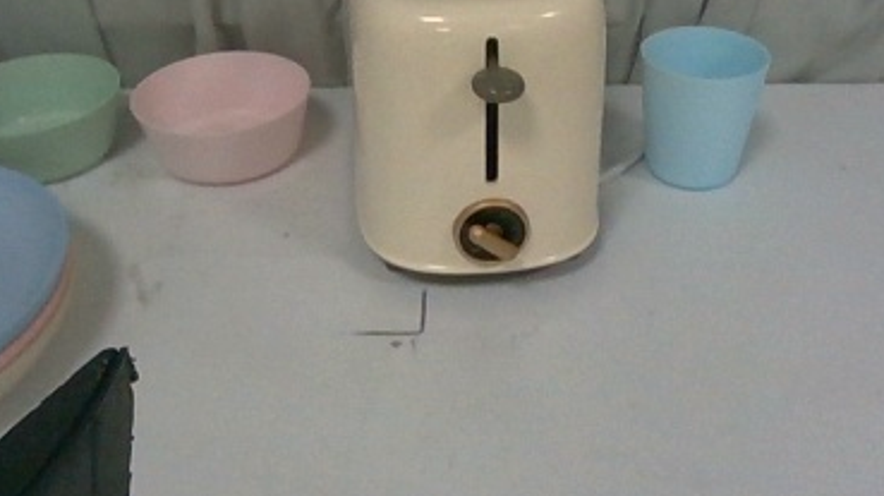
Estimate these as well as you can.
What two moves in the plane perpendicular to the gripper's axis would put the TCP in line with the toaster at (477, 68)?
Right by 0.023 m, then down by 0.124 m
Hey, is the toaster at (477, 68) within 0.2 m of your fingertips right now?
No
